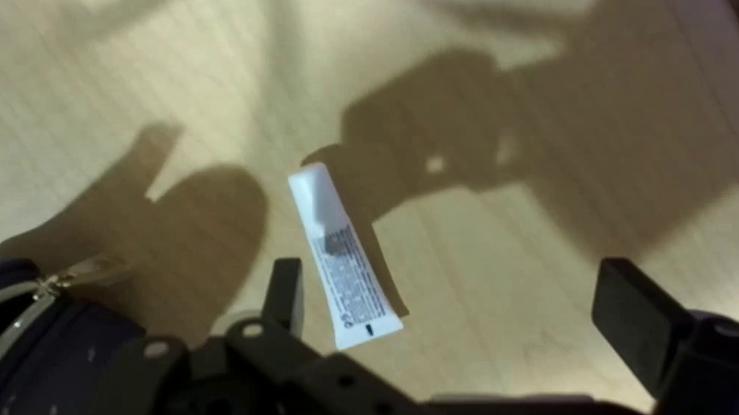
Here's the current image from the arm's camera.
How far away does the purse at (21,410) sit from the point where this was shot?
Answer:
12.9 centimetres
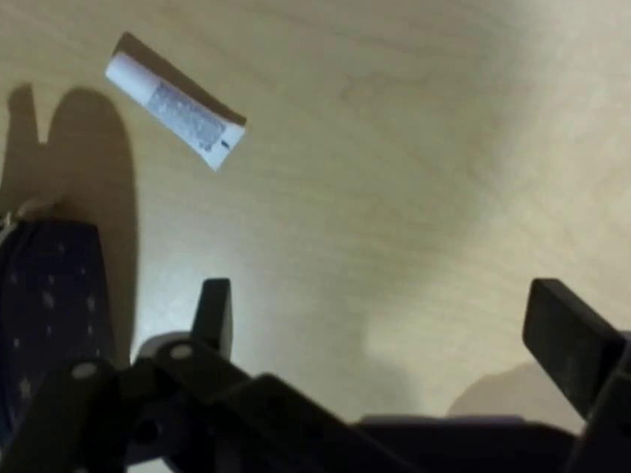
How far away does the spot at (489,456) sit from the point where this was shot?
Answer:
9.0 centimetres
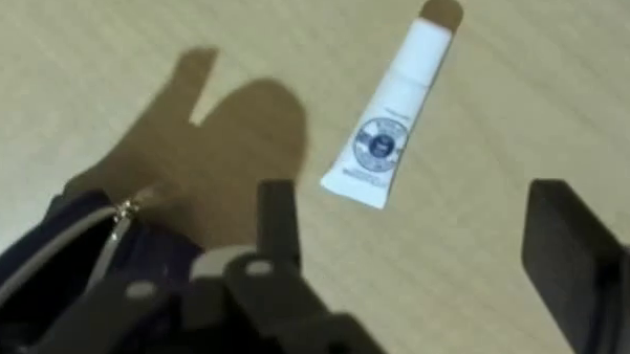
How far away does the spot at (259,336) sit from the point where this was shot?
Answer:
10.7 centimetres
